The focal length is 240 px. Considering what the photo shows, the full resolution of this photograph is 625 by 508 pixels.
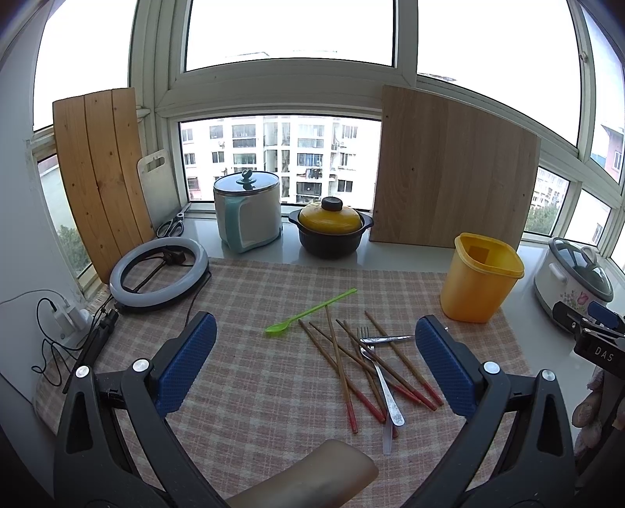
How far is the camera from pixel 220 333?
36.3 centimetres

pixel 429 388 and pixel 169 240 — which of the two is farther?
pixel 169 240

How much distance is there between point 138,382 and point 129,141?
2.116ft

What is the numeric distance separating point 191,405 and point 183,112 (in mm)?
699

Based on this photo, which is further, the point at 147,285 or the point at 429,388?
the point at 147,285

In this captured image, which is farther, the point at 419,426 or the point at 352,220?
the point at 352,220

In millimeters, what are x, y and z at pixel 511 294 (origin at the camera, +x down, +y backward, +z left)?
(122, -451, -506)

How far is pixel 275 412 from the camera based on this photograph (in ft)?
0.85

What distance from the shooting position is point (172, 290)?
15.30 inches

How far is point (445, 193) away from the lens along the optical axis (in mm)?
559

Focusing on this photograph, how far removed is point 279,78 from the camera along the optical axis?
1.608ft

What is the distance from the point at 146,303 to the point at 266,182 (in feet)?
1.24

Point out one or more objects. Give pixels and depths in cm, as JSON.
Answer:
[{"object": "counter", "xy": [399, 256], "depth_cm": 58.1}, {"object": "fork", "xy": [378, 377], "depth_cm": 30.3}, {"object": "pot", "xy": [331, 233], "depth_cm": 51.7}, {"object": "chopsticks", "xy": [357, 359], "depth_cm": 33.1}, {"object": "kettle", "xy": [248, 210], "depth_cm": 50.8}, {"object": "metal spoon", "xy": [387, 339], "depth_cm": 36.2}]

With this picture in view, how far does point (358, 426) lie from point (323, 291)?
0.27 m

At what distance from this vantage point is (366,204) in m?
0.73

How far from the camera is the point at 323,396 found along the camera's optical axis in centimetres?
28.5

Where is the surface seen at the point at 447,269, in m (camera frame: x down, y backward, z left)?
(0.056, -0.541, -0.339)

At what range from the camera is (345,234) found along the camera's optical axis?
0.50m
